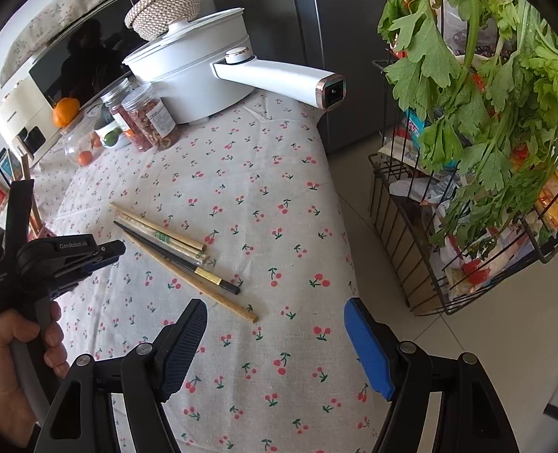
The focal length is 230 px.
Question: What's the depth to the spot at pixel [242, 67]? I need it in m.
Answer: 0.250 meters

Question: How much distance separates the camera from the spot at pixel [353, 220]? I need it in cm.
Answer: 56.8 centimeters

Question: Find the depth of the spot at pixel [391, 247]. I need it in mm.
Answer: 430 millimeters

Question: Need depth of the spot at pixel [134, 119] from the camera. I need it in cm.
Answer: 29.9 centimeters

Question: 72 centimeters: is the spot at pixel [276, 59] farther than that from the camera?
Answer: no

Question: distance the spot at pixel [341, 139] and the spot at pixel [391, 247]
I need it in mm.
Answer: 365 millimeters

